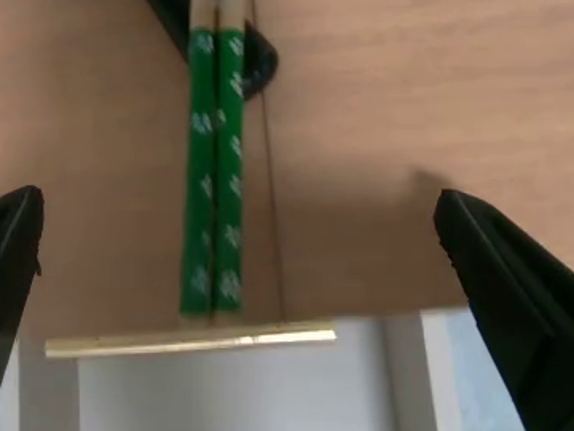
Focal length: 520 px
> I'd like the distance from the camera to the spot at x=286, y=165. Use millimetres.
159 millimetres.
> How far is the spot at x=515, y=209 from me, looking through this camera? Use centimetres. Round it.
16 centimetres.
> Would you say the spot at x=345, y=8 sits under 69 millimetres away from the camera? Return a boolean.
False
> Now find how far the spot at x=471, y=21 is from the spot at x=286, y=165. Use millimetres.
71 millimetres.
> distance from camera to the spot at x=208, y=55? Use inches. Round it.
6 inches.
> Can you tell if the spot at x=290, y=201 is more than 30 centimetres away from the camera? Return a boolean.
False
